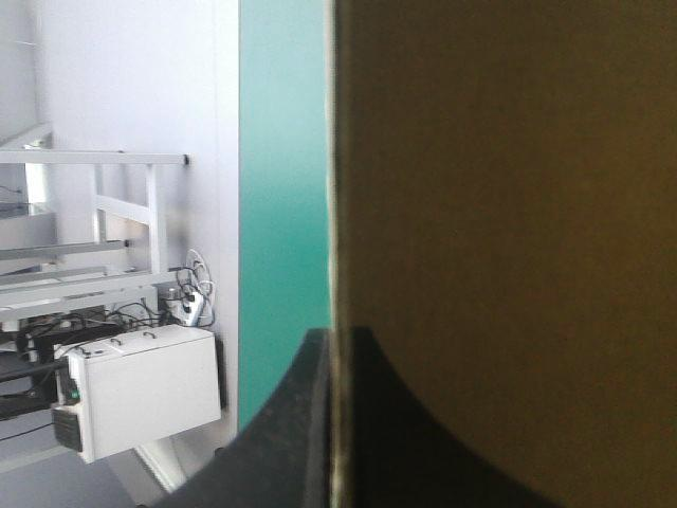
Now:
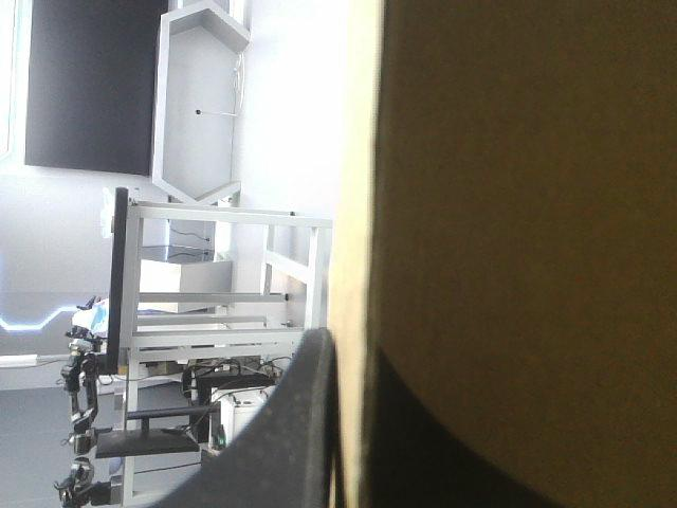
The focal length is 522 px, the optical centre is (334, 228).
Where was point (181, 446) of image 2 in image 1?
[27, 406]
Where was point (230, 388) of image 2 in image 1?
[75, 342]
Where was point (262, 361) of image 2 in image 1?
[108, 311]
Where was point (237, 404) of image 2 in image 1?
[87, 356]
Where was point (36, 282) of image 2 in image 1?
out of view
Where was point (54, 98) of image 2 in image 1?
out of view
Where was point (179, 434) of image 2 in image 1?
[23, 396]
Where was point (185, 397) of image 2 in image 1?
[23, 360]
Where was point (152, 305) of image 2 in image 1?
out of view
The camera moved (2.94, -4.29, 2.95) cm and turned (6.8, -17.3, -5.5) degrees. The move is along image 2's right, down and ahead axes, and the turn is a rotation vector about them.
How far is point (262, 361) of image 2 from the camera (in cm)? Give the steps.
In image 1: (108, 311)
Lens distortion: small
Without the rotation = (108, 311) rotated by (-6.8, 17.3, 5.5) degrees = (266, 353)
Parallax in y = 353 - 361 = -8 px, too small to triangulate
Estimated depth ~ 310.5 cm
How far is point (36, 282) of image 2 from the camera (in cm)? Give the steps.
In image 1: out of view, so can't triangulate
Estimated depth ~ 546.4 cm
